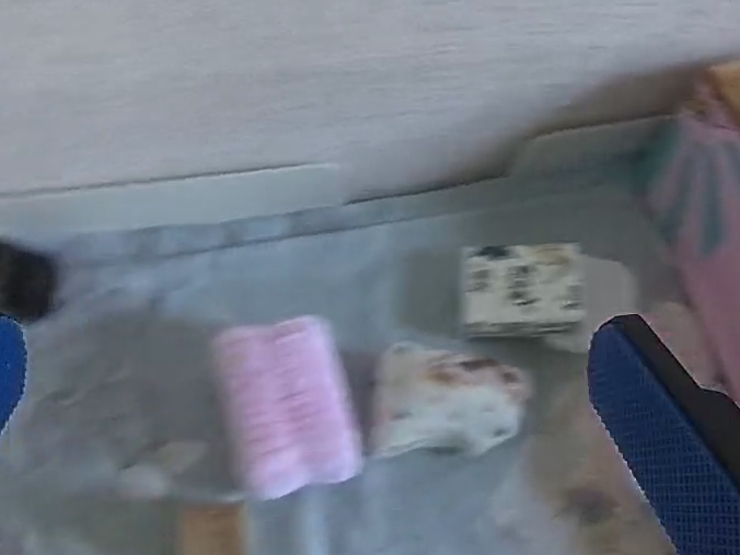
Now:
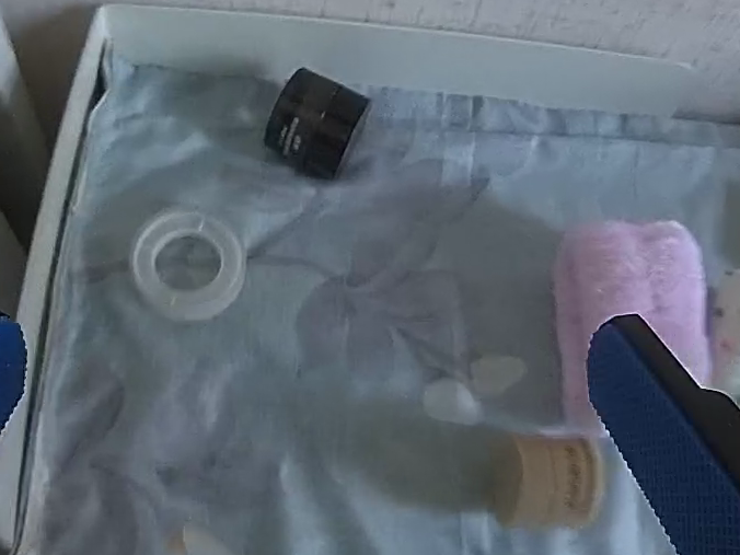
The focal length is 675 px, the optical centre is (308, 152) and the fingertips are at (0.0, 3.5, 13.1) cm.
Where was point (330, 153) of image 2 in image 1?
[34, 299]
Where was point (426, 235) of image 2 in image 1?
[113, 352]
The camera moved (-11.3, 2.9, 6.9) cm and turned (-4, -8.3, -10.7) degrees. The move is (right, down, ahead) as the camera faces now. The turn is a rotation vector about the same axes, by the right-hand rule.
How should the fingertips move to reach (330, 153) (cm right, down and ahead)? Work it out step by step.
Match in image 1: (34, 299)
Lens distortion: too large to triangulate
Depth by eye: about 26.4 cm
Right of the camera = (x - centre x) * depth / focal length = (330 - 308) * 26.4 / 675 = 0.9 cm
Down from the camera = (y - centre y) * depth / focal length = (153 - 152) * 26.4 / 675 = 0.0 cm
Offset = (right, down, depth) - fingertips = (0.9, 0.0, 26.4) - (0.0, 3.5, 13.1) = (0.9, -3.5, 13.3) cm
Between the fingers? no
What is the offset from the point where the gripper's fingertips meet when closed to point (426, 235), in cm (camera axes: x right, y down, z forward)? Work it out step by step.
Match in image 1: (113, 352)
Lens distortion: too large to triangulate
Depth by eye: about 26.8 cm
Right of the camera = (x - centre x) * depth / focal length = (426 - 308) * 26.8 / 675 = 4.7 cm
Down from the camera = (y - centre y) * depth / focal length = (235 - 152) * 26.8 / 675 = 3.3 cm
Offset = (right, down, depth) - fingertips = (4.7, 3.3, 26.8) - (0.0, 3.5, 13.1) = (4.7, -0.2, 13.7) cm
Between the fingers? no
